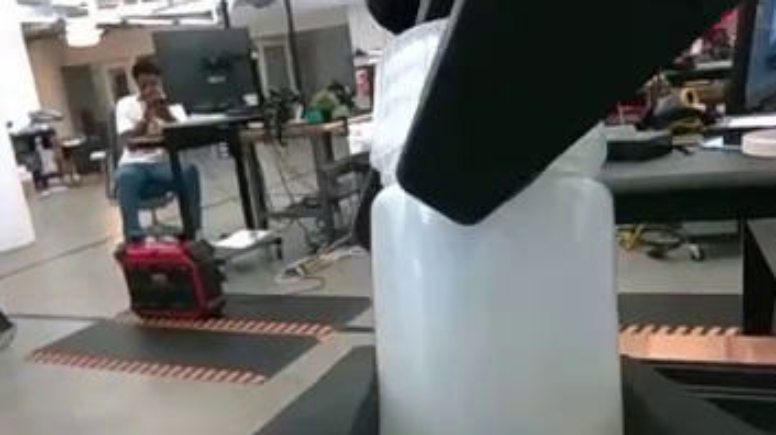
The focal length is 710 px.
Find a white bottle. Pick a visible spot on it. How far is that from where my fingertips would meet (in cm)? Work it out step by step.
Where the fingertips would meet: at (494, 381), depth ≈ 11.0 cm
White bottle: at (497, 286), depth ≈ 8.6 cm
Forward = object depth - fingertip depth = 8.6 - 11.0 = -2.4 cm
Right of the fingertips ≈ -0.2 cm
Down from the fingertips ≈ -1.5 cm
Distance = sqrt(forward^2 + right^2 + down^2) = sqrt((-2.4)^2 + (-0.2)^2 + (-1.5)^2) = 2.8 cm
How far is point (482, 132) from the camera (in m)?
0.080
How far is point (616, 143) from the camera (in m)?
0.988
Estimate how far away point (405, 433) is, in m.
0.089
